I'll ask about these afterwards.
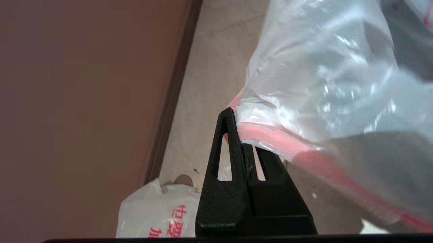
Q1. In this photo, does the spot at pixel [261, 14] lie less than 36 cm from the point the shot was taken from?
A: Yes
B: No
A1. B

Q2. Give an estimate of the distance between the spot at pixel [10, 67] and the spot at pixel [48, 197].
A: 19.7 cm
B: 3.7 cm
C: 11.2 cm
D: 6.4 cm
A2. A

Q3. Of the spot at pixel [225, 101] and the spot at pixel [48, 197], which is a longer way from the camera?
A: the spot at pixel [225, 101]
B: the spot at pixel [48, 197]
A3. A

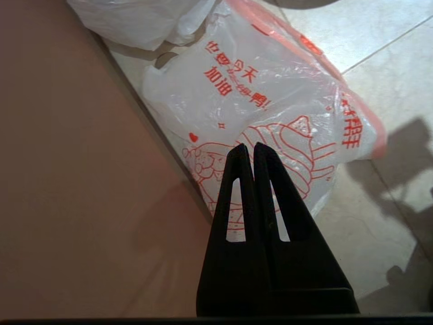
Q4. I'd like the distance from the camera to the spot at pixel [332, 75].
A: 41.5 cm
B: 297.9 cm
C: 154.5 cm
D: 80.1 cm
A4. A

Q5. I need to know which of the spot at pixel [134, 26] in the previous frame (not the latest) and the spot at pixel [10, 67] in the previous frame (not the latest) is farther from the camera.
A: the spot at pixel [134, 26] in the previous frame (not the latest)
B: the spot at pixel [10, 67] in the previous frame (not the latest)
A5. A

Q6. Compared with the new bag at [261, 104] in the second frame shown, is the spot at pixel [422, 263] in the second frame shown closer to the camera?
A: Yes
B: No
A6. B

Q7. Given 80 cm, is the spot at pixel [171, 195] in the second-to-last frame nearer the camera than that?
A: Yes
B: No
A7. A

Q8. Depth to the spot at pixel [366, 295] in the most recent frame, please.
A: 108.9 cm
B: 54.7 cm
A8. B

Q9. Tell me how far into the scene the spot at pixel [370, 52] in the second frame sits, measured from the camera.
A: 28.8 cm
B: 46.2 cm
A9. B

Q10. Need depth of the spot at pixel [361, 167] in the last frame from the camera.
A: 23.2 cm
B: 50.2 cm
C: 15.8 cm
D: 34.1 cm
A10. B

